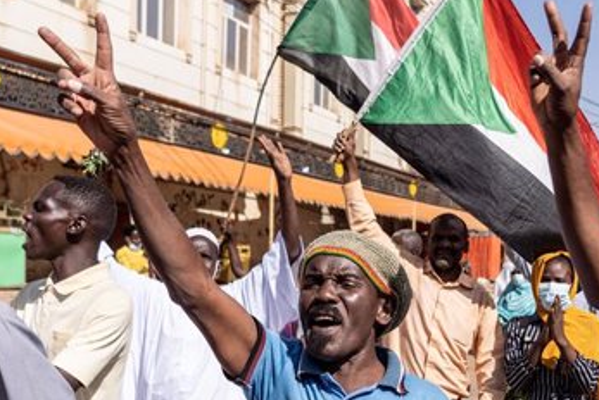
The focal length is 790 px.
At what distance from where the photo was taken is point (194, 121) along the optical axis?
50.5ft

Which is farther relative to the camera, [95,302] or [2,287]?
[2,287]

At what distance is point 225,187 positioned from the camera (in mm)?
15046

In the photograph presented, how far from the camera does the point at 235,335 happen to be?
1.88 meters

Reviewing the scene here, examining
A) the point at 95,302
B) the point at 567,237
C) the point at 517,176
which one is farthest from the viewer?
the point at 517,176

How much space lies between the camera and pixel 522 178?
11.8 feet

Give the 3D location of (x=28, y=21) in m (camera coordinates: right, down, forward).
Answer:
(-4.07, -2.67, 12.83)

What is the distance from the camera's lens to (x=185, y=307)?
184cm

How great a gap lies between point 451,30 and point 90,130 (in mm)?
2633

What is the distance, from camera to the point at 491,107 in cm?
386

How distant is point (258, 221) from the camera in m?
18.4

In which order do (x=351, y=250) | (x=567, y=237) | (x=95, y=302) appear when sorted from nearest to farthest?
(x=567, y=237) < (x=351, y=250) < (x=95, y=302)

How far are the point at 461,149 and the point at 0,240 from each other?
27.7ft

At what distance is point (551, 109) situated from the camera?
5.22ft

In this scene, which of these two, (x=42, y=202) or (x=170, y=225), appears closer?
(x=170, y=225)

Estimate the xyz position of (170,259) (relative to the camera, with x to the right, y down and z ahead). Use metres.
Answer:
(-0.29, 0.14, 1.80)

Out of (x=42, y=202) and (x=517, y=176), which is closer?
(x=42, y=202)

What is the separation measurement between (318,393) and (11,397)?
70 cm

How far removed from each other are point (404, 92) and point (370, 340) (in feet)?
6.72

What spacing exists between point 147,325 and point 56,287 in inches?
18.6

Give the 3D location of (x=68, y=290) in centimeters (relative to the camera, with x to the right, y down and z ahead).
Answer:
(-84, 34, 298)

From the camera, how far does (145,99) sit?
48.3ft

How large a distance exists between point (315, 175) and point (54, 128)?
839cm
